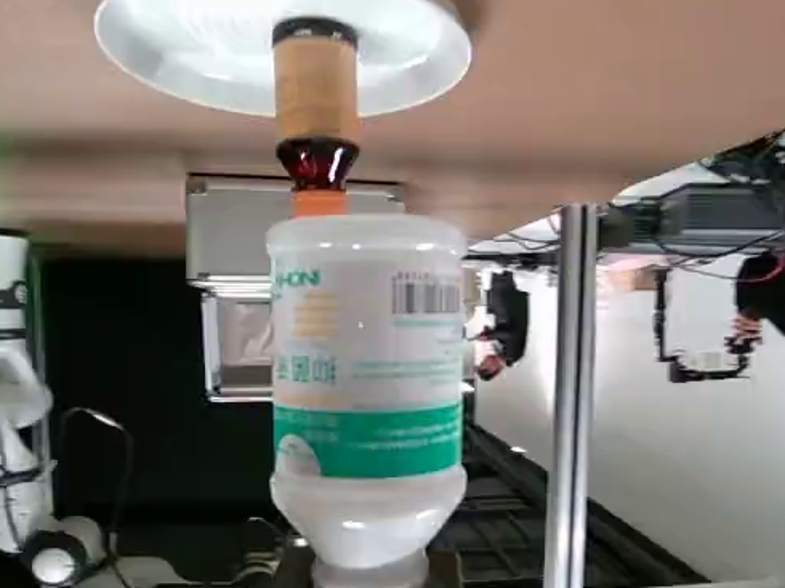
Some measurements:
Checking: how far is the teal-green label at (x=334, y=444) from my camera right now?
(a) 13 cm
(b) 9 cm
(a)
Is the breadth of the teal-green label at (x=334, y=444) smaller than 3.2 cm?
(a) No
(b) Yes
(b)
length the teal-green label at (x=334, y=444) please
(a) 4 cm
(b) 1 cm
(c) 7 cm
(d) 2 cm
(a)
